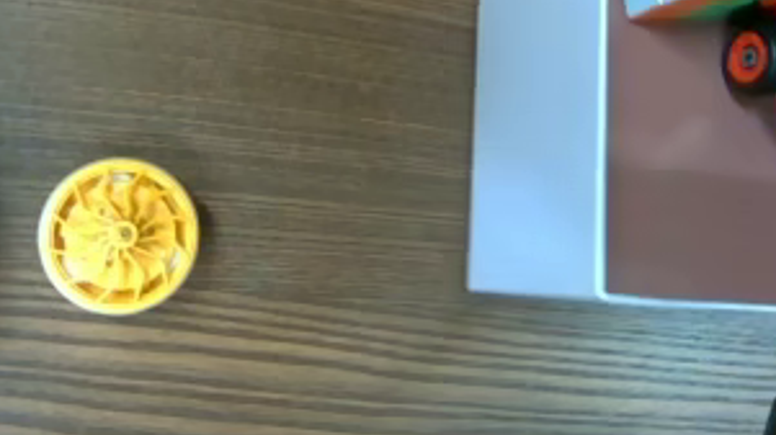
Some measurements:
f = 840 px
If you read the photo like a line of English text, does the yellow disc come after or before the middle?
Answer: Before
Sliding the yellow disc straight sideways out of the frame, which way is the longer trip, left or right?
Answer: Right
